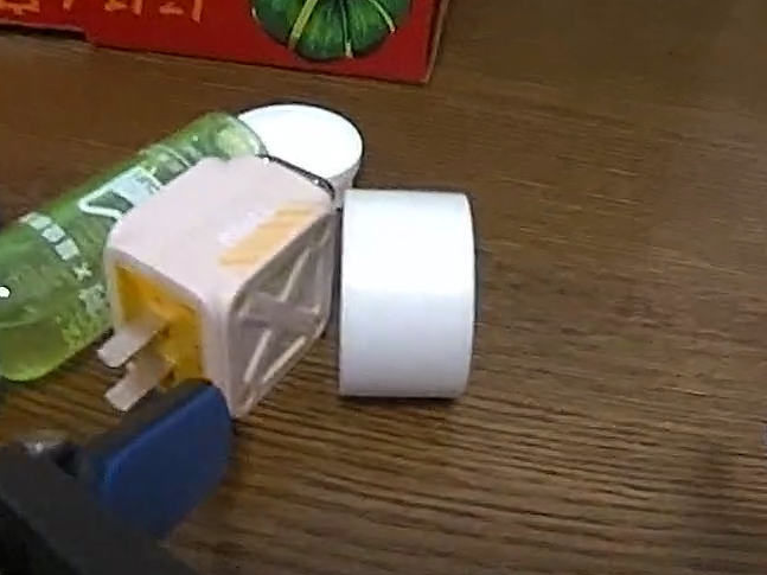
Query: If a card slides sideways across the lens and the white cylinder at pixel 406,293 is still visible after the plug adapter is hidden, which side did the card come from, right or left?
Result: left
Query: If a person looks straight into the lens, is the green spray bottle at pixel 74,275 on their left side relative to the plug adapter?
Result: no
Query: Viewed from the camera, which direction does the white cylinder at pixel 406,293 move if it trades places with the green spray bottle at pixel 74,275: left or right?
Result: left
